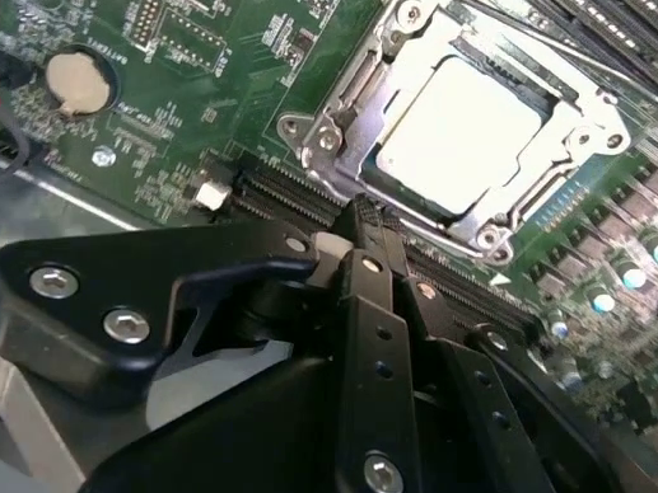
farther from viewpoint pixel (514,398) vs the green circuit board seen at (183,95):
The green circuit board seen at (183,95)
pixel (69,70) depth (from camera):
16 cm
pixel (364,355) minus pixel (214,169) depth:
-8 cm
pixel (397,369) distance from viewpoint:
8 cm
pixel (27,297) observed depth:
7 cm
